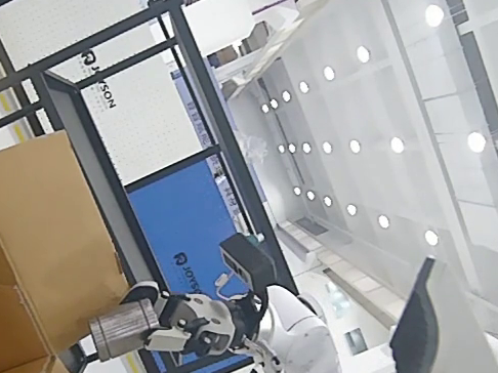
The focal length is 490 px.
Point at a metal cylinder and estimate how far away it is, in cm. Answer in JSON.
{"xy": [123, 329], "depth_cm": 53.5}
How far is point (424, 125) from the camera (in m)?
5.39
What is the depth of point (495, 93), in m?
4.84
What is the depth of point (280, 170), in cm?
653.3
